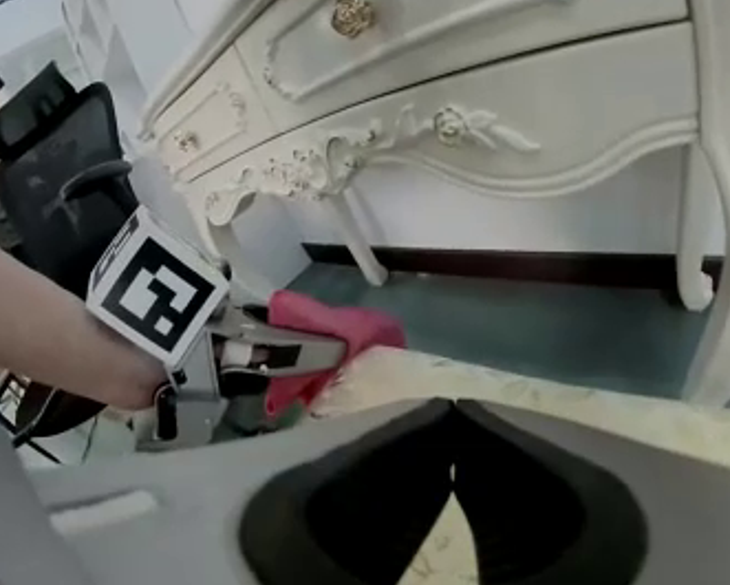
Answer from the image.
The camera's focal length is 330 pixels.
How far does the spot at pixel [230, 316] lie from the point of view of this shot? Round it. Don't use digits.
Twenty-six centimetres.
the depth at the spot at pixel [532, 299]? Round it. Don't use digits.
Eighty-one centimetres.
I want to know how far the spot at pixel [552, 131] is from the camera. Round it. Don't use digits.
Seventeen centimetres.
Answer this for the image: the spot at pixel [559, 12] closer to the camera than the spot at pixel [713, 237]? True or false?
True.
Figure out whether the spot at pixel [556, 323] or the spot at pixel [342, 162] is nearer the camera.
The spot at pixel [342, 162].
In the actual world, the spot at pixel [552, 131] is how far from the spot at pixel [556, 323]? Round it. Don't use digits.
Sixty-eight centimetres.
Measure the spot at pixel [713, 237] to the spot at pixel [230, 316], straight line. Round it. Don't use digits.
Eighty-four centimetres.
